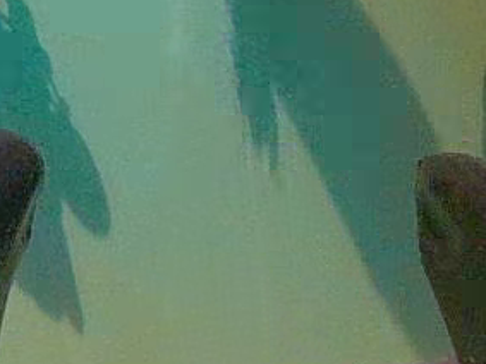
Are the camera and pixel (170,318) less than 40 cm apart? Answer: Yes.
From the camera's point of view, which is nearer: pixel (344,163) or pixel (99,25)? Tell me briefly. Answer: Going with pixel (99,25).
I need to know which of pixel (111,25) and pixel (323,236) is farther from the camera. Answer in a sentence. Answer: It would be pixel (323,236).
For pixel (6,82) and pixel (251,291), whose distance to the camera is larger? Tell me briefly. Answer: Probably pixel (251,291).
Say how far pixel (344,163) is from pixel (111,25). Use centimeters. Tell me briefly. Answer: 10.3 cm
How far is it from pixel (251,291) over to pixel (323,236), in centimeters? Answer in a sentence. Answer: That's roughly 3.5 cm.
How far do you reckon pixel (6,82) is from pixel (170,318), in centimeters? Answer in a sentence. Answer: I get 11.4 cm.
